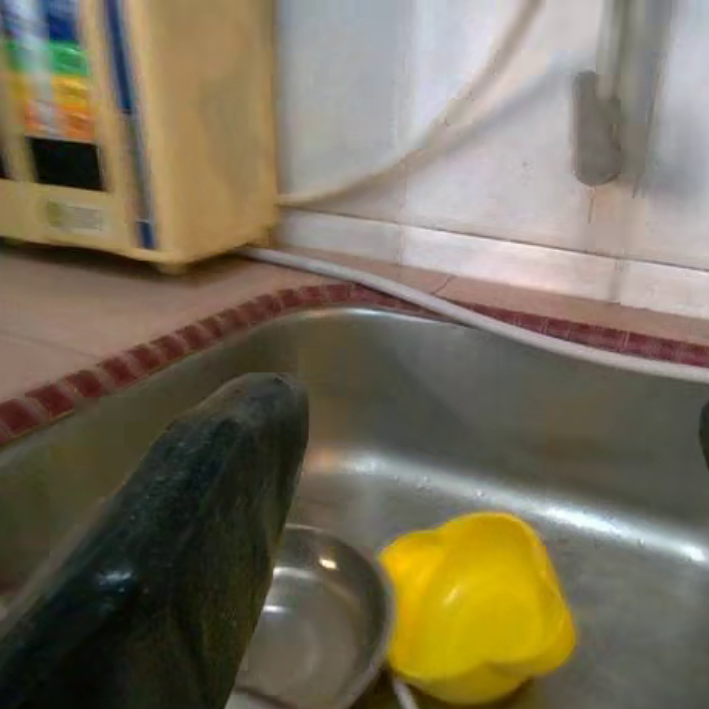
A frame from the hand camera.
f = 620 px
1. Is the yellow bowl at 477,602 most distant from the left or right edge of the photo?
left
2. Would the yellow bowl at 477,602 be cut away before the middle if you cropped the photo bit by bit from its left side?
no
